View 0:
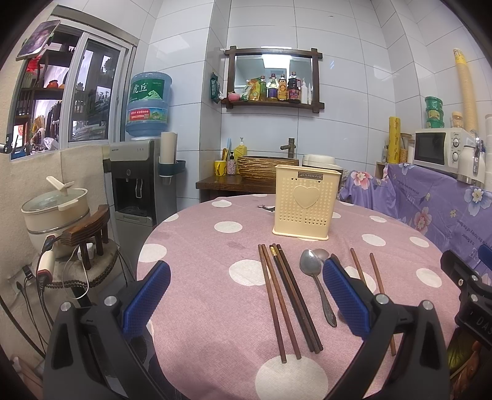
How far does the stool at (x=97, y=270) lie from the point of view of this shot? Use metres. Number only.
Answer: 0.397
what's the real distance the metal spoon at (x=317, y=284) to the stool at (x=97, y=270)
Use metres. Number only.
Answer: 0.563
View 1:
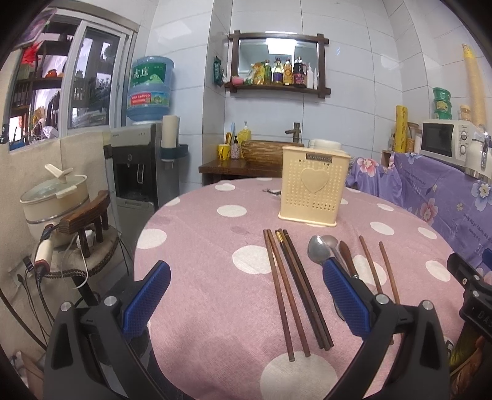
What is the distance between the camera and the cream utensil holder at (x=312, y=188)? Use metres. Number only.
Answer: 0.369
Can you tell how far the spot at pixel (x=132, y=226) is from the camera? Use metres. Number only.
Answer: 0.995
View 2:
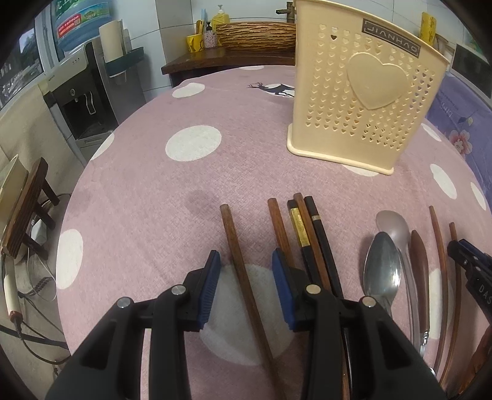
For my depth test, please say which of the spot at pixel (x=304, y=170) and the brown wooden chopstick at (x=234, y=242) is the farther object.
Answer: spot at pixel (x=304, y=170)
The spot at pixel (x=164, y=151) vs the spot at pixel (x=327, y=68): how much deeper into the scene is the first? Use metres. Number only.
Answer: 0.098
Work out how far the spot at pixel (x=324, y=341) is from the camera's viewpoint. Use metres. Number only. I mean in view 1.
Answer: 0.140
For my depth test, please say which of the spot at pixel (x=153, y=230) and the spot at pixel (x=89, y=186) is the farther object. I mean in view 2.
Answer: spot at pixel (x=89, y=186)
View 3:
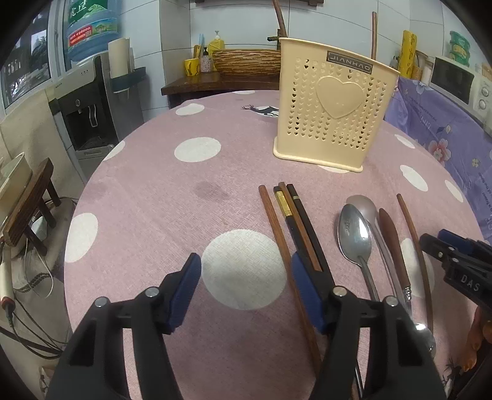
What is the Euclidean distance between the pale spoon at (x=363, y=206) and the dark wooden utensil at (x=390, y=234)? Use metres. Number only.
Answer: 0.048
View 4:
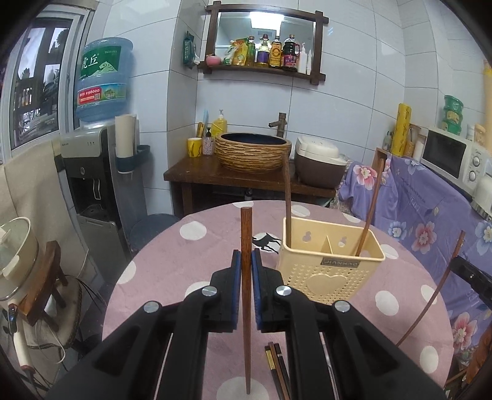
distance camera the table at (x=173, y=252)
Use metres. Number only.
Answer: 0.387
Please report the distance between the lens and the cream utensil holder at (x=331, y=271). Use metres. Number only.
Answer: 0.211
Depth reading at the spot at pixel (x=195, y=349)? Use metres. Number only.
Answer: 0.043
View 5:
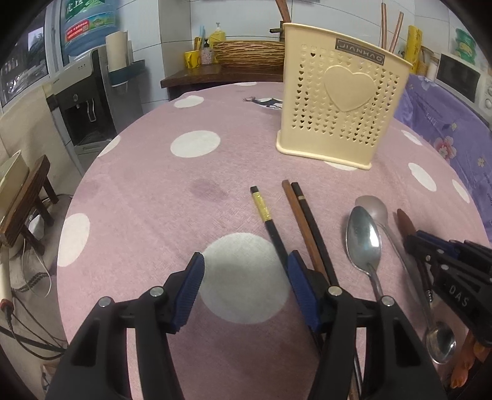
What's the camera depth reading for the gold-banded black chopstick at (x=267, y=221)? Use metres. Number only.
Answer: 0.157
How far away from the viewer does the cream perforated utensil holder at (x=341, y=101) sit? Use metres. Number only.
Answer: 0.156
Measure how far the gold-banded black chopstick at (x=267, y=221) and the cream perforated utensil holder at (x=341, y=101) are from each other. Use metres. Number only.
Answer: 0.146
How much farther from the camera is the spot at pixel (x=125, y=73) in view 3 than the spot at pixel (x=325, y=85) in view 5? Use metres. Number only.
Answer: 0.328
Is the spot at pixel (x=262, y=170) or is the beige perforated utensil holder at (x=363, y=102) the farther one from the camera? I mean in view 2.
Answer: spot at pixel (x=262, y=170)
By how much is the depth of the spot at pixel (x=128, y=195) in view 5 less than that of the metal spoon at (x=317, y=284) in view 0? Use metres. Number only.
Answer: 0.079
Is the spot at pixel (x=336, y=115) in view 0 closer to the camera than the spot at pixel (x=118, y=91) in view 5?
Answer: no
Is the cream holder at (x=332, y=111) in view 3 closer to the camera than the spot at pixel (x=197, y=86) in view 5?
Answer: yes
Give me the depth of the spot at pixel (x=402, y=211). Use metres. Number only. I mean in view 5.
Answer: 0.160
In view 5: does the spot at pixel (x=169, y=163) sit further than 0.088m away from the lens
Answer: yes
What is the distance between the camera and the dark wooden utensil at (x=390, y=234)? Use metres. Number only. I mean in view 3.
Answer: 0.150
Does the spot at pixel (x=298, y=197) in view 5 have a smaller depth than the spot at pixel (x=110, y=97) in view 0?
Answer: yes
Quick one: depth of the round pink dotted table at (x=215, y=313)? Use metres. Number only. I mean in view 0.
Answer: 0.204
